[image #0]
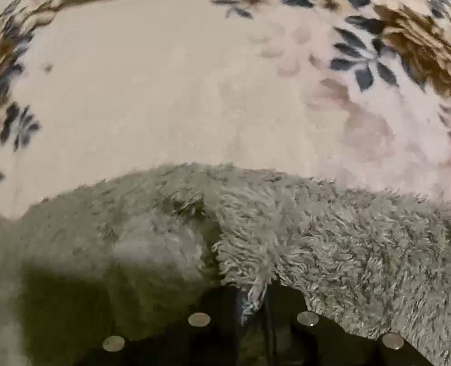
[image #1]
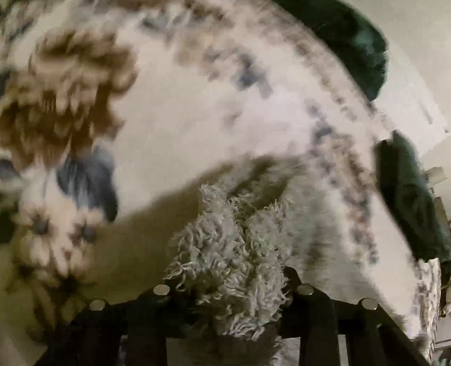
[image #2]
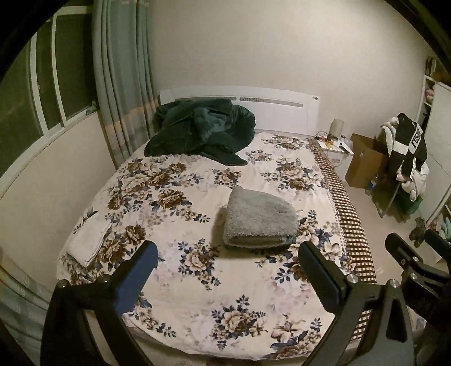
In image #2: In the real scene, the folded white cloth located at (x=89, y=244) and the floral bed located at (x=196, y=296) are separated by 0.571 metres, point to point.
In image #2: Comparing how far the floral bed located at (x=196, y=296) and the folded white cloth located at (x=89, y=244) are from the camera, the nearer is the floral bed.
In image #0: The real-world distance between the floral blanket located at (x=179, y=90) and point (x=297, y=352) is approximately 0.163 metres.
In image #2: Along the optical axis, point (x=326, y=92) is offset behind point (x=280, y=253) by 0.601 metres.
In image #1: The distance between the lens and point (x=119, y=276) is 0.108 metres.
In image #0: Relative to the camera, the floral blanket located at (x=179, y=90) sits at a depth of 0.175 metres.
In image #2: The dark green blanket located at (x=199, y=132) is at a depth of 1.182 metres.
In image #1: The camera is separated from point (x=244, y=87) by 0.244 metres.
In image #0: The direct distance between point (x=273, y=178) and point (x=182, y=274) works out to 0.074 metres.
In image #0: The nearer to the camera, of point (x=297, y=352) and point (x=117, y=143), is point (x=297, y=352).
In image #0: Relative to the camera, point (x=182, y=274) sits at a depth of 0.122 metres.
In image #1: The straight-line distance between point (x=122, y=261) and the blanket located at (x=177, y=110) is 0.128 metres.
